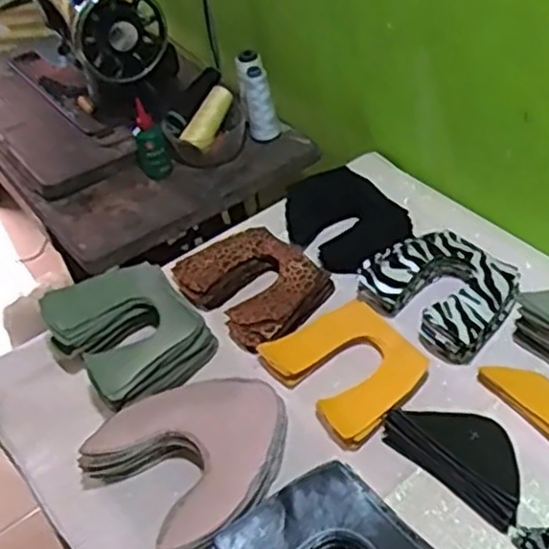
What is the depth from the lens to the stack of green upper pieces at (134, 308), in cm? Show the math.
Edge pixels: (59, 352), (189, 302)
Actual span parallel to the image plane ~ 15.2 cm
Span in the image = sqrt((189 - 59)**2 + (352 - 302)**2) = 139 px
Focal length ~ 730 px
Depth = focal length * actual span / span in the image = 730 * 15.2 / 139 = 79.8 cm
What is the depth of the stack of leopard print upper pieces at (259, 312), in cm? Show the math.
Edge pixels: (209, 245), (298, 327)
Actual span parallel to the image plane ~ 14.4 cm
Span in the image = sqrt((298 - 209)**2 + (327 - 245)**2) = 121 px
Depth = focal length * actual span / span in the image = 730 * 14.4 / 121 = 86.9 cm
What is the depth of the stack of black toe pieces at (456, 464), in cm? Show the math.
Edge pixels: (386, 416), (516, 516)
Actual span parallel to the image plane ~ 15.1 cm
Span in the image = sqrt((516 - 386)**2 + (516 - 416)**2) = 164 px
Depth = focal length * actual span / span in the image = 730 * 15.1 / 164 = 67.2 cm
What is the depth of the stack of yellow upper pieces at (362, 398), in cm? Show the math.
Edge pixels: (261, 343), (360, 445)
Actual span parallel to the image plane ~ 14.7 cm
Span in the image = sqrt((360 - 261)**2 + (445 - 343)**2) = 142 px
Depth = focal length * actual span / span in the image = 730 * 14.7 / 142 = 75.6 cm
